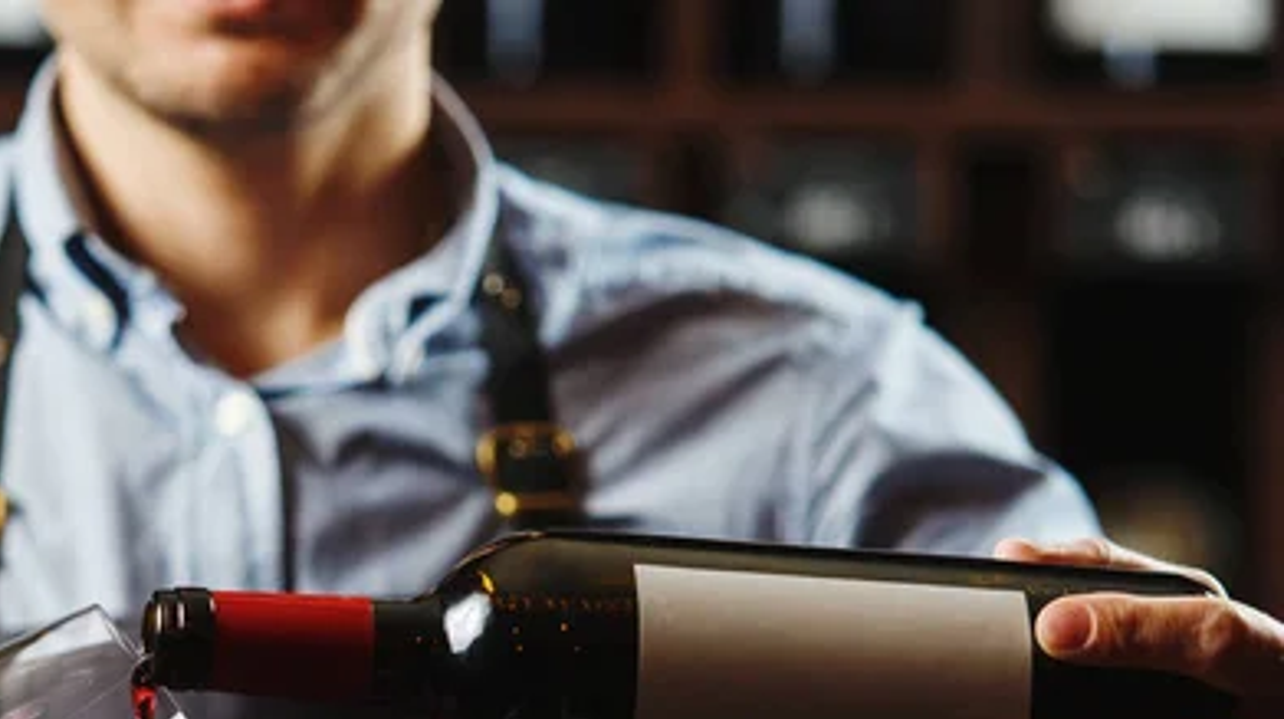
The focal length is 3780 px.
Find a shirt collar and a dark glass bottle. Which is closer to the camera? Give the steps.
Shirt collar: at (146, 300), depth ≈ 132.5 cm
Dark glass bottle: at (697, 671), depth ≈ 97.8 cm
Comparison: 97.8 < 132.5
Closer: dark glass bottle
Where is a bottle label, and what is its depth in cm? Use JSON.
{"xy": [822, 697], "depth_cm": 97.7}
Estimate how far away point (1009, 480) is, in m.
1.324
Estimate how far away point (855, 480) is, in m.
1.333
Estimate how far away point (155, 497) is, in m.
1.310
